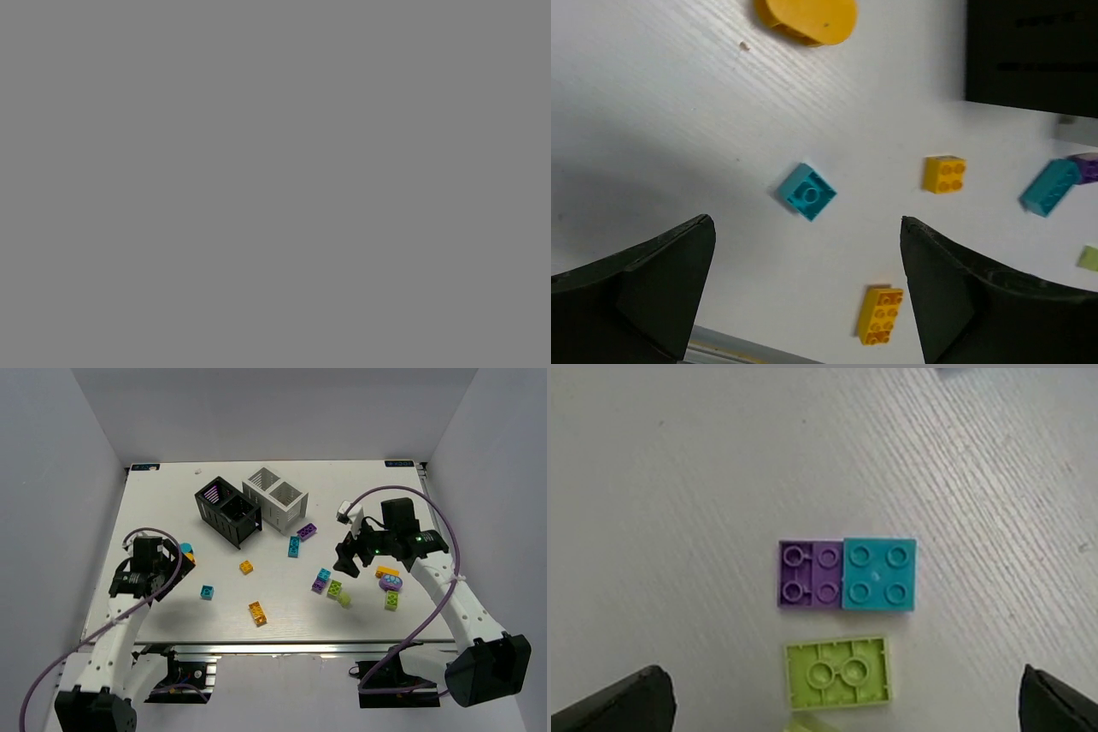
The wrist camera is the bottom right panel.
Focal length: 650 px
depth to the lime green brick at (x=839, y=674) (centimeters) ... 31.0
the lime green brick at (x=839, y=674)_width (centimeters) ... 3.1
the lime green brick at (x=839, y=674) major axis length (centimeters) ... 4.8
